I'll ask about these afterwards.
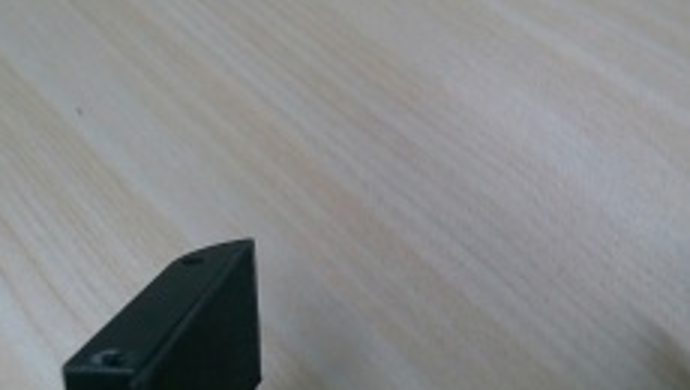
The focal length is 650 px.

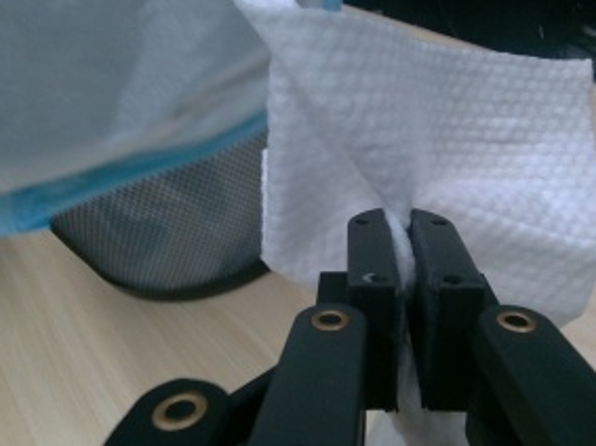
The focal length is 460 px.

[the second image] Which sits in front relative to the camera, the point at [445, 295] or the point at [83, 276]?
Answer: point at [445, 295]
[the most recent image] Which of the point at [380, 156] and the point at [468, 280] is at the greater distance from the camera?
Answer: point at [380, 156]
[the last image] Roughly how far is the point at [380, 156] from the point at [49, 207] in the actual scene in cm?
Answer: 14.5
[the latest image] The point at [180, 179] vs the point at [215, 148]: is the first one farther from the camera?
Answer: Yep
